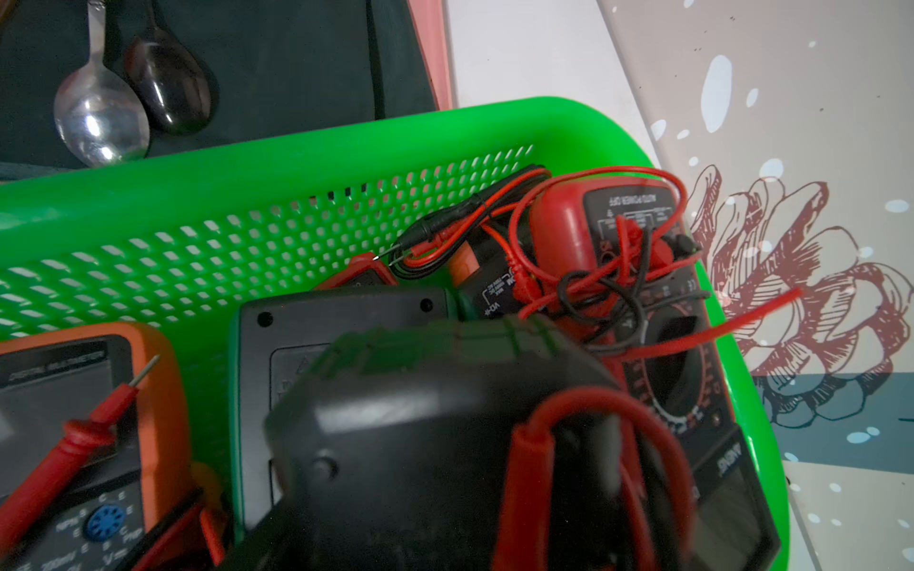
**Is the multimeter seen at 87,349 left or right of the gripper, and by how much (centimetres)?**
left 13.4

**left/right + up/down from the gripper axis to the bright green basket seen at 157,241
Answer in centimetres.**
left 10.6; up 5.0

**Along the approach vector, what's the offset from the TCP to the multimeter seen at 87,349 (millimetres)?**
29

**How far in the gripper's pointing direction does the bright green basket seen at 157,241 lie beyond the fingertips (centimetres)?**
4.2

